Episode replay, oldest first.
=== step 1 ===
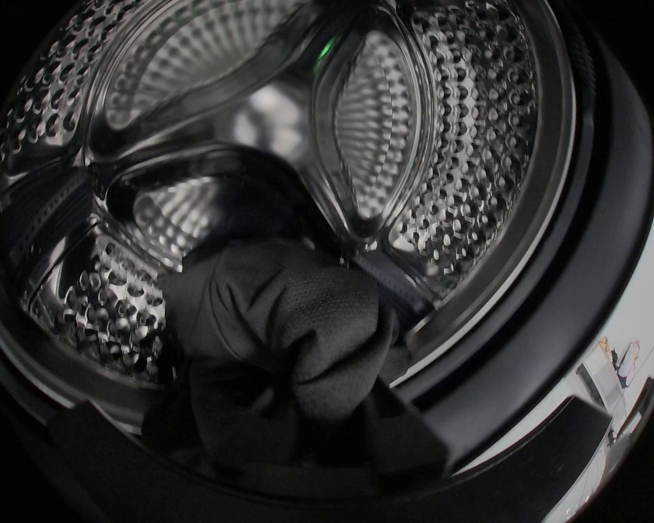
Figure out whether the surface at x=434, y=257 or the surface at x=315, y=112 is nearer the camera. Closer: the surface at x=315, y=112
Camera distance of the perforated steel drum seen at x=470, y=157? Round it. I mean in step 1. Roughly 17 centimetres.
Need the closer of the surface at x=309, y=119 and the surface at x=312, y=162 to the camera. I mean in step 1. The surface at x=309, y=119, it seems.
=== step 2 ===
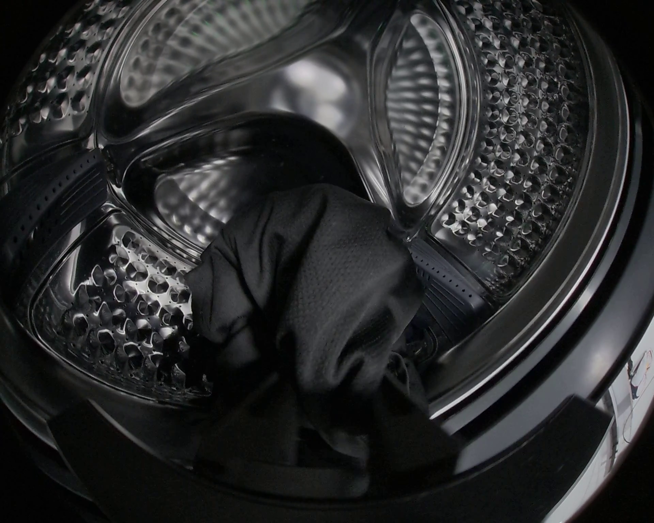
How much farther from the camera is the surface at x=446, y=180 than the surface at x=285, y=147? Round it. Just about 9 centimetres.
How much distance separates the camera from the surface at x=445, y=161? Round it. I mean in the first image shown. I'd say 21 centimetres.
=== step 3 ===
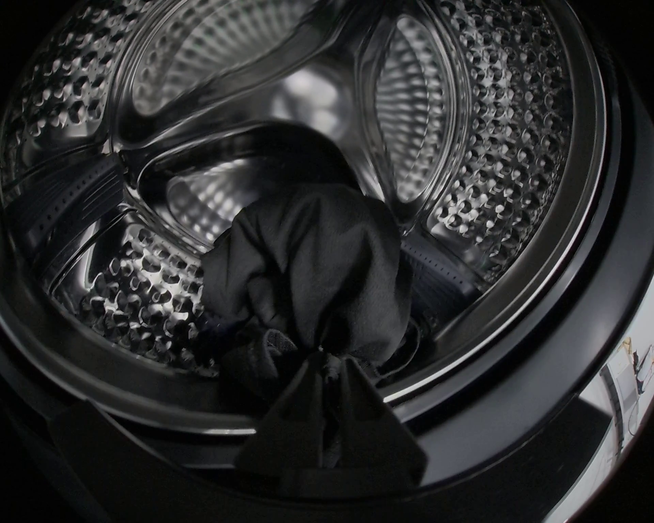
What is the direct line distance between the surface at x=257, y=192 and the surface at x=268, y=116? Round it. My estimate is 9 centimetres.
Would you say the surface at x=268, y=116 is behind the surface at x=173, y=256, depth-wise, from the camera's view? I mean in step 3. no
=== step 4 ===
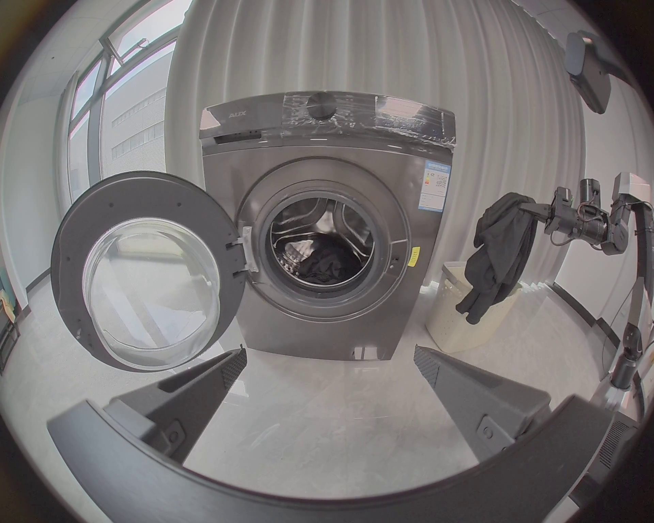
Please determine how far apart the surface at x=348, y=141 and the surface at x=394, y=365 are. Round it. Looks like 78 centimetres.
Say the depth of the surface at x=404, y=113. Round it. 28 centimetres from the camera.
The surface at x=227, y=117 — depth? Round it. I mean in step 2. 12 centimetres, roughly.
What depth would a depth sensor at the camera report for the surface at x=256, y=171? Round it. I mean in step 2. I'd say 17 centimetres.
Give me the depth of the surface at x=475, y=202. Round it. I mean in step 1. 18 centimetres from the camera.
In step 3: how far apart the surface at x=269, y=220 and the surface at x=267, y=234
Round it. I'd say 1 centimetre.
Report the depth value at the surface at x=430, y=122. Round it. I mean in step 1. 20 centimetres, roughly.
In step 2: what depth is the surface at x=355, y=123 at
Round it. Approximately 15 centimetres.
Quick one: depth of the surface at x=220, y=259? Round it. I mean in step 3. Close to 12 centimetres.
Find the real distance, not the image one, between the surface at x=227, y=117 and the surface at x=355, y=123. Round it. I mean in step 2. ~12 centimetres
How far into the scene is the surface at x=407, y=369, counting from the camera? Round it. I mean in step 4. It's 61 centimetres away.
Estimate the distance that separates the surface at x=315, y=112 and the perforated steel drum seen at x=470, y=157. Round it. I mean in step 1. It's about 20 centimetres.
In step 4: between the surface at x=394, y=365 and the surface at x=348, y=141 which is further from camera The surface at x=394, y=365 sits farther back.
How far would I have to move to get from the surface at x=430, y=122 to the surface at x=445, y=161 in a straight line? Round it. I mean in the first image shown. Looks like 7 centimetres.
